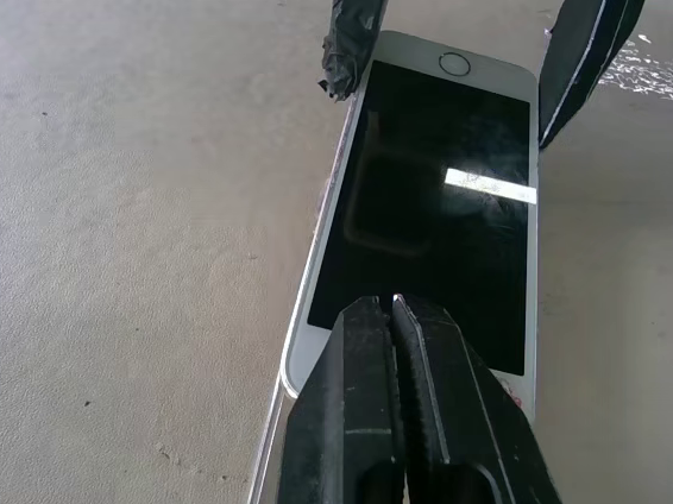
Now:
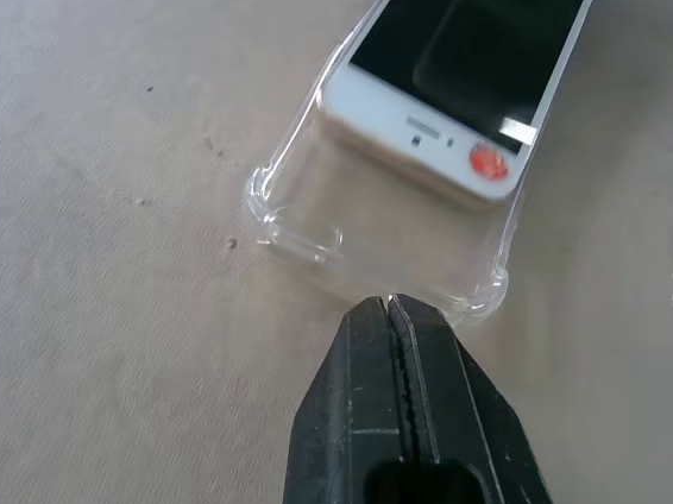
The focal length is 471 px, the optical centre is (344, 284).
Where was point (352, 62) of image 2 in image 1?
[309, 321]
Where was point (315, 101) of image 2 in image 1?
[284, 369]
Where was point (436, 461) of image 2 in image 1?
on the gripper
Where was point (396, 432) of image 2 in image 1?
on the gripper
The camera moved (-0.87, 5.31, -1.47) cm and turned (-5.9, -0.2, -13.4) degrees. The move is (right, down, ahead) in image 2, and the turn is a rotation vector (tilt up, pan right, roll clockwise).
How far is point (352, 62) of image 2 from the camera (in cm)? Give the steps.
Same point in image 1: (309, 321)
Lens distortion: small
Without the rotation = (309, 321) rotated by (5.9, 0.2, 13.4) degrees = (309, 264)
Disparity in y = 264 - 62 = 202 px
Pixels from centre = 264 - 284 = -20 px
Depth = (focal length * move down - pixels from centre * move ahead) / disparity = (471 * 5.31 - (-20) * (-1.47)) / 202 = (2501.01 - 29.4) / 202 = 2471.61 / 202 = 12.2 cm
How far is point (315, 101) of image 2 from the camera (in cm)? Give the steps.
Same point in image 1: (284, 369)
Lens distortion: small
Without the rotation = (284, 369) rotated by (5.9, 0.2, 13.4) degrees = (274, 304)
Disparity in y = 304 - 101 = 203 px
Pixels from centre = 304 - 284 = 20 px
Depth = (focal length * move down - pixels from centre * move ahead) / disparity = (471 * 5.31 - 20 * (-1.47)) / 203 = (2501.01 - (-29.4)) / 203 = 2530.41 / 203 = 12.5 cm
